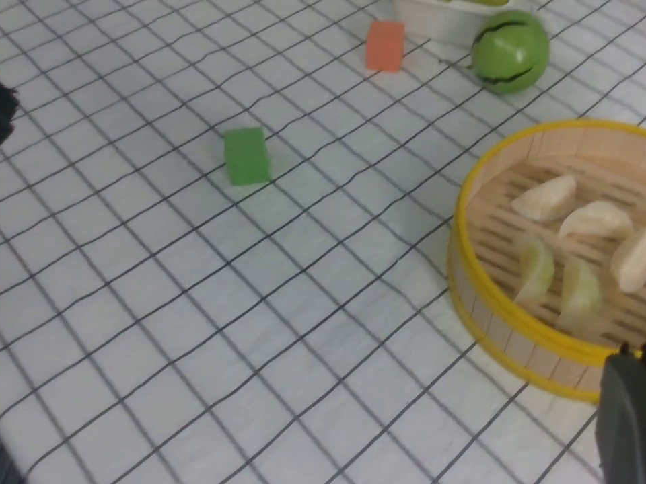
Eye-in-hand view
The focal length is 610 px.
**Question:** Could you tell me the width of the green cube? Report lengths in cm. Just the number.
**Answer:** 3.6

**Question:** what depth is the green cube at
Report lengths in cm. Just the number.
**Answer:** 53.1

